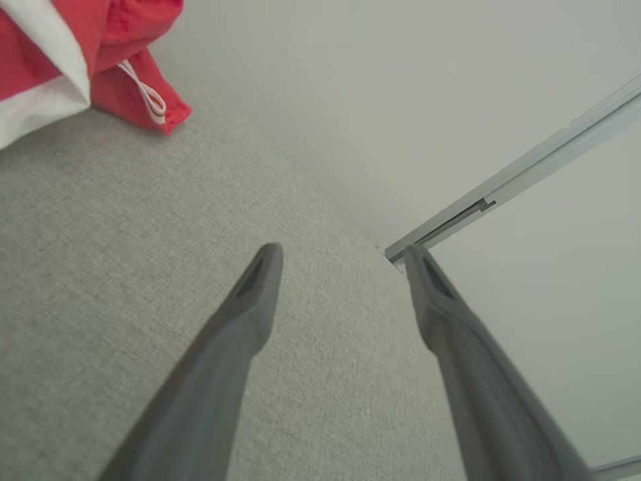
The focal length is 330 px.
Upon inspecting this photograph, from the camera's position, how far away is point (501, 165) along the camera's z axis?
2.008ft

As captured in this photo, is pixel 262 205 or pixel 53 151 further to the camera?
pixel 262 205

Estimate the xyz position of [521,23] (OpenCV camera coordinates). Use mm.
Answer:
(334, -362, 492)

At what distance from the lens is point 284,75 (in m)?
0.625

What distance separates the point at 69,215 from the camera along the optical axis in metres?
0.184

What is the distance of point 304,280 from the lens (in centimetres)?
28.2

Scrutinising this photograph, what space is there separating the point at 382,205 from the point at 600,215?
0.456 m

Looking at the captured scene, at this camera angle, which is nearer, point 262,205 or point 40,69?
point 40,69

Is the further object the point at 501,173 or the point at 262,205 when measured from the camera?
the point at 501,173

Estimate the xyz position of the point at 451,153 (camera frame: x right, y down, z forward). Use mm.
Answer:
(261, -172, 623)

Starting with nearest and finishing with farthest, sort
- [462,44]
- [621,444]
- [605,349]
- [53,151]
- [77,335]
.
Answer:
[77,335], [53,151], [462,44], [605,349], [621,444]

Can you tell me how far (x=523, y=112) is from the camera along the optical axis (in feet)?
1.824

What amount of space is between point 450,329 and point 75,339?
0.166 metres

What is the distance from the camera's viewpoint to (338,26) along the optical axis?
22.10 inches

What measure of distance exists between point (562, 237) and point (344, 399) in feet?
2.187

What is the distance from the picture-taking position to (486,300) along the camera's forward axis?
77.4cm

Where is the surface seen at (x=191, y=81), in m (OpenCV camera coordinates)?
(-0.132, -0.164, 0.342)

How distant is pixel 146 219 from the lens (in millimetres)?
214

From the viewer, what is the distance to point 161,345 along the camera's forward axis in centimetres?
18.0

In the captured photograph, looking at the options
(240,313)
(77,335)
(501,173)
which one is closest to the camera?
(240,313)

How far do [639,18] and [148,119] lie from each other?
72.4cm

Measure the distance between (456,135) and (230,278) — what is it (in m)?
0.544

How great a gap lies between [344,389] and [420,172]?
517 mm
